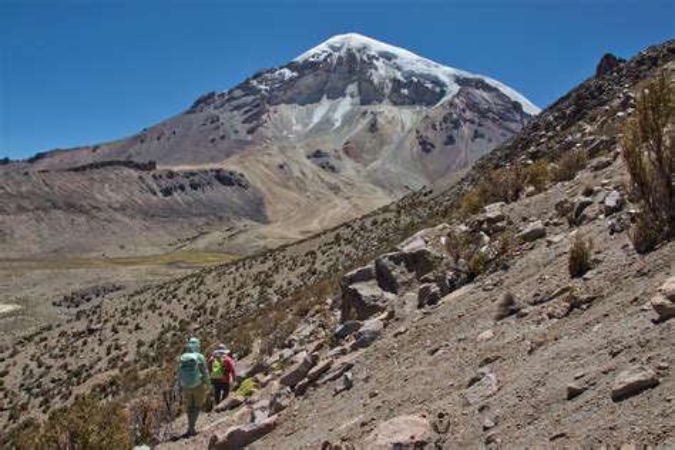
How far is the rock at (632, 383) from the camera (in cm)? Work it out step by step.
Endpoints: (610, 394), (658, 375)
Real span: about 39.2 cm
Span in the image = sqrt((658 - 610)^2 + (394 - 375)^2) = 52 px
Focal length: about 630 px
Distance = focal length * real span / span in the image = 630 * 39.2 / 52 = 474.9 cm
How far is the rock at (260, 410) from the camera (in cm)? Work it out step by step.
Endpoints: (260, 400), (260, 421)
Real span: about 30.7 cm
Span in the image = 421 - 400 = 21 px
Distance = focal length * real span / span in the image = 630 * 30.7 / 21 = 921.0 cm
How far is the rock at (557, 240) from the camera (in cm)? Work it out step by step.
Endpoints: (546, 242), (565, 235)
Real span: about 32.4 cm
Span in the image = sqrt((565 - 546)^2 + (242 - 235)^2) = 20 px
Distance = focal length * real span / span in the image = 630 * 32.4 / 20 = 1020.6 cm
